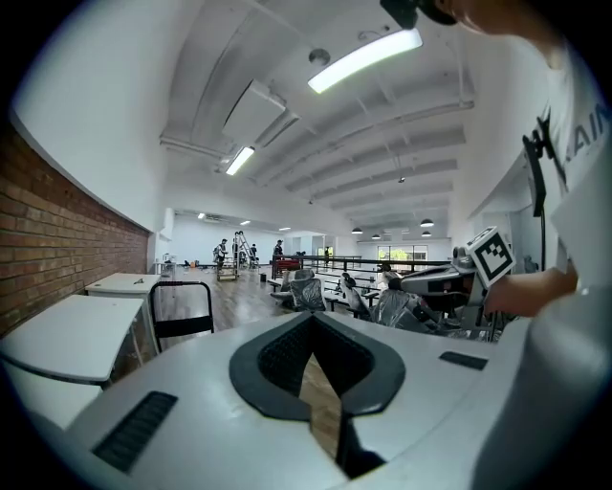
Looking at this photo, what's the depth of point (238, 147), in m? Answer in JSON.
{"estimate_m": 1.981}
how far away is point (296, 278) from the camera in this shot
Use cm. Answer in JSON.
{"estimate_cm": 229.2}
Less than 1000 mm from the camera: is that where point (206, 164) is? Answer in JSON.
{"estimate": false}
